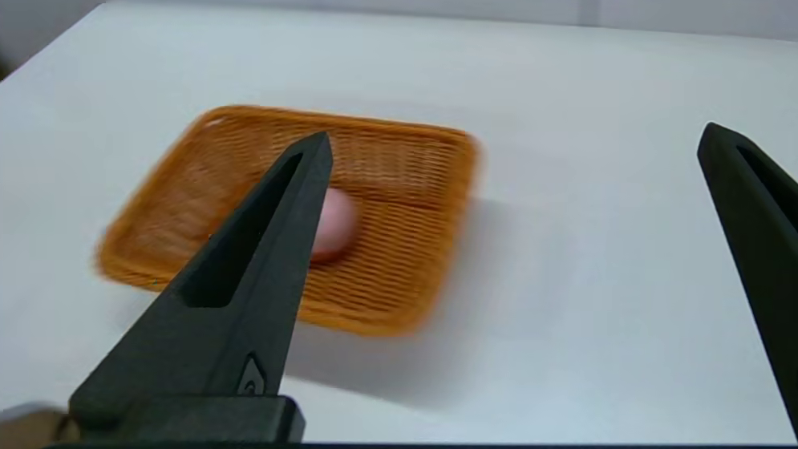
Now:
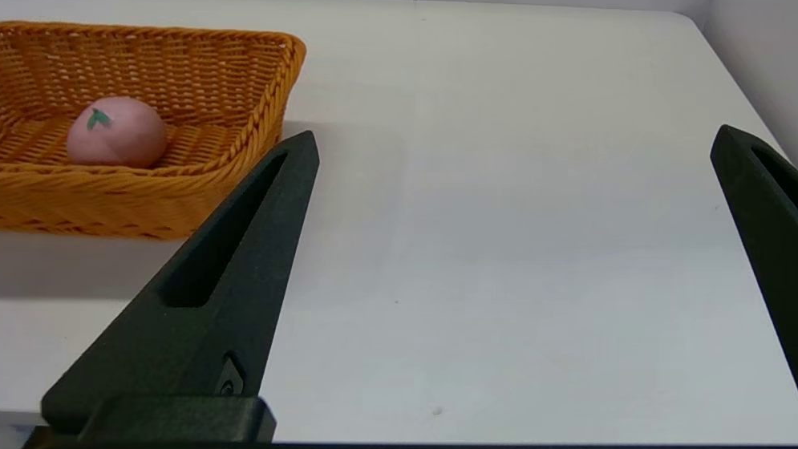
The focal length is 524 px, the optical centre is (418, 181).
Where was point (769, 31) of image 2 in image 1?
out of view
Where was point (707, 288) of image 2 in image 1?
out of view
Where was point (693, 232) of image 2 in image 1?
out of view
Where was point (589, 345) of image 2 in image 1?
out of view
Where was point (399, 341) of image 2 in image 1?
out of view
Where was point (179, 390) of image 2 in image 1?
on the gripper
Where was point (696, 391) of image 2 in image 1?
out of view
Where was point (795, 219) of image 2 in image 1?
on the gripper
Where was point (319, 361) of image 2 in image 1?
out of view
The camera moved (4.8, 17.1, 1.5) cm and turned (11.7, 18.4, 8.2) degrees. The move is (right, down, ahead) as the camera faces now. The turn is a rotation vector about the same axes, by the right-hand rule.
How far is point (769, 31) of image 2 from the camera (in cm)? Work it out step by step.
Match in image 1: out of view, so can't triangulate
Estimated depth ≈ 51.4 cm
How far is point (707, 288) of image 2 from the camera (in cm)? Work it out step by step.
Match in image 1: out of view, so can't triangulate
Estimated depth ≈ 34.4 cm
